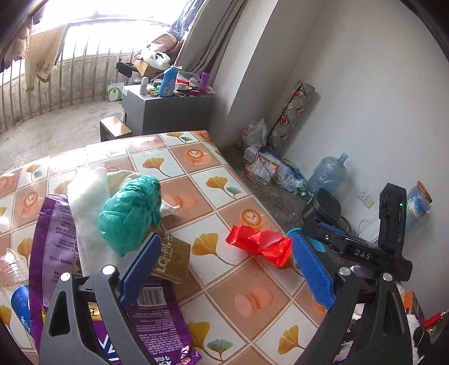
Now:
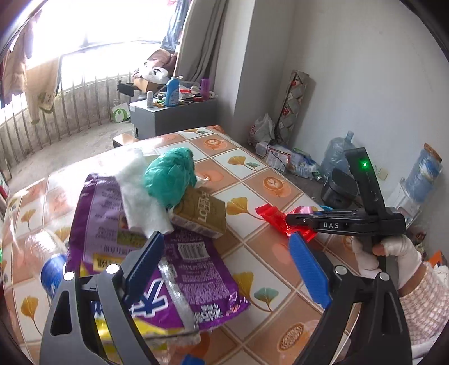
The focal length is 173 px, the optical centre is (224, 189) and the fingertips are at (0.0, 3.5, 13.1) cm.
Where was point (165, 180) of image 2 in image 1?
[119, 230]
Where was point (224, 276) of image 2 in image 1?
[179, 327]
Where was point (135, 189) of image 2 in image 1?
[91, 226]
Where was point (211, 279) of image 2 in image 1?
[165, 329]
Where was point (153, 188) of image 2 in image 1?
[106, 236]
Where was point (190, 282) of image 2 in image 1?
[143, 332]
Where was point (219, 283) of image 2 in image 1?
[172, 333]
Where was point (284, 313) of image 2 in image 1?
[234, 363]
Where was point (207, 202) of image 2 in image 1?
[169, 248]
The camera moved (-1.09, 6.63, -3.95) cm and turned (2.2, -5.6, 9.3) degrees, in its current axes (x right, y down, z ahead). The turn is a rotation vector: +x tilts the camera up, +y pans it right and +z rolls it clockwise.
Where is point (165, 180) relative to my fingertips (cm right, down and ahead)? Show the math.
In image 1: (119, 230)
Lens distortion: too large to triangulate
Depth ≈ 18.1 cm
Right of the camera ≈ -6.5 cm
Down from the camera ≈ -0.9 cm
From the fingertips = (right, down, depth) - fingertips = (-6.5, -0.9, 18.1) - (0.0, 3.5, 13.1) = (-6.5, -4.4, 5.0) cm
Would the fingertips close on that exact spot? no
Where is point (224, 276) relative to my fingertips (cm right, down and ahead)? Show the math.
In image 1: (179, 327)
Lens distortion: too large to triangulate
Depth ≈ 18.0 cm
Right of the camera ≈ 0.0 cm
Down from the camera ≈ 10.1 cm
From the fingertips = (right, down, depth) - fingertips = (0.0, 10.1, 18.0) - (0.0, 3.5, 13.1) = (0.0, 6.6, 4.9) cm
Would the fingertips close on that exact spot? no
